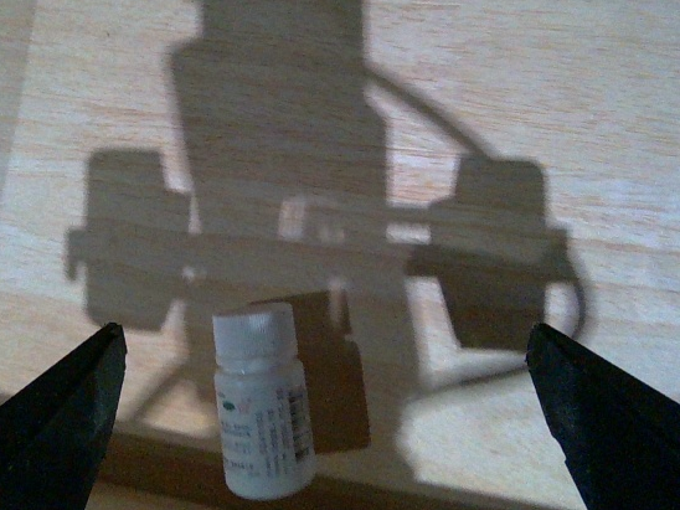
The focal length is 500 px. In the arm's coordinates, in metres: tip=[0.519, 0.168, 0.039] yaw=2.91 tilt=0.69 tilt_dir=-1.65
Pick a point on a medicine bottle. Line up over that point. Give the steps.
Medicine bottle: at (259, 405)
Spot straight below the gripper: (330, 328)
Error right in the picture ≈ -0.021 m
Error up in the picture ≈ -0.023 m
Picture right, in the arm's axes = (cos(yaw), sin(yaw)) = (cos(2.91), sin(2.91)) = (-0.973, 0.230)
Picture up, in the arm's axes = (-sin(yaw), cos(yaw)) = (-0.230, -0.973)
Move = error right · picture right + error up · picture up = -0.021 · (-0.973, 0.230) + (-0.023) · (-0.230, -0.973) = (0.026, 0.018) m
Goal = tip + move = (0.519, 0.168) + (0.026, 0.018) = (0.545, 0.186) m
Length of the move = √(0.026² + 0.018²) = 0.032 m
Already lined up (within 0.02 m)? 0.032 ≥ 0.02, so no
